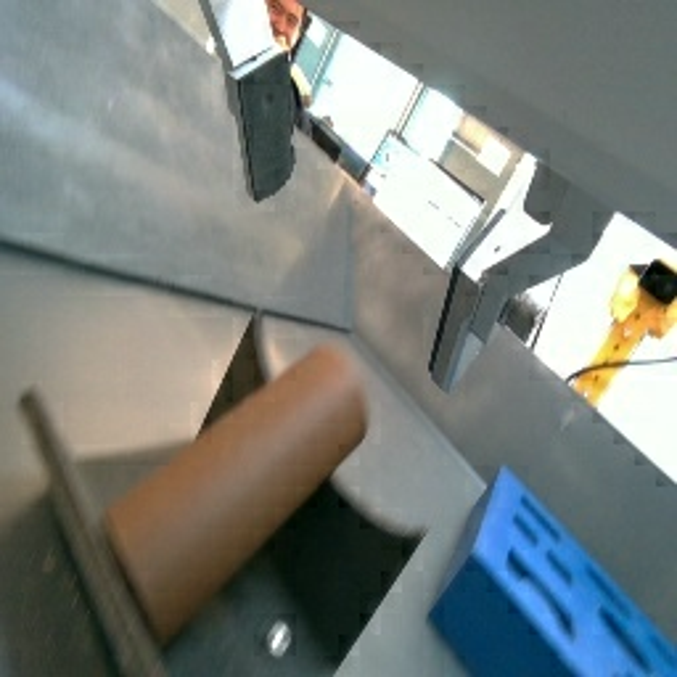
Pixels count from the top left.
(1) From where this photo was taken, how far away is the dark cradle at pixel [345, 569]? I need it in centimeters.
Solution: Its depth is about 18.8 cm.
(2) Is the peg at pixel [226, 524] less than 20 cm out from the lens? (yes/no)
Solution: Yes
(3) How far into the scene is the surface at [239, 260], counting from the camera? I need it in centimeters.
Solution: It's about 44.2 cm away.
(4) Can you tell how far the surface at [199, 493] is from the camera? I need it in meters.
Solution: About 0.139 m.
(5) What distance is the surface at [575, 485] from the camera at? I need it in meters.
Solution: Roughly 0.514 m.
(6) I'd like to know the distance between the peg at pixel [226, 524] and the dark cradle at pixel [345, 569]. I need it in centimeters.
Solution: They're about 7.2 cm apart.
